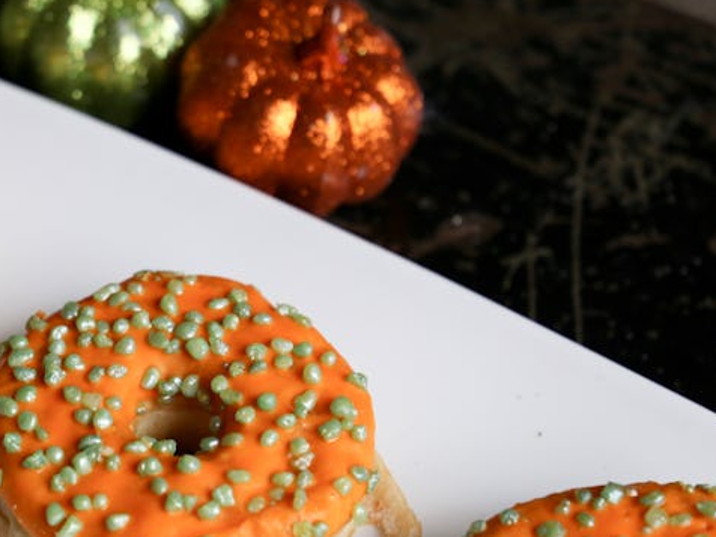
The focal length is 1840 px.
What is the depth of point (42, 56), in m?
0.487
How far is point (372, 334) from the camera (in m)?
0.424
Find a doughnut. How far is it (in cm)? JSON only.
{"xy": [178, 455], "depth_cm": 40.2}
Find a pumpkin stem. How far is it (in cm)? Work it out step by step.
Pixel: (325, 45)
Edges: (319, 77), (336, 3)
Span in the image = sqrt((336 - 319)^2 + (77 - 3)^2) = 76 px
Physical span ≈ 1.9 cm
Distance from the camera = focal length * physical span / span in the image = 1840 * 1.9 / 76 = 46.0 cm
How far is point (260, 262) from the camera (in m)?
0.440
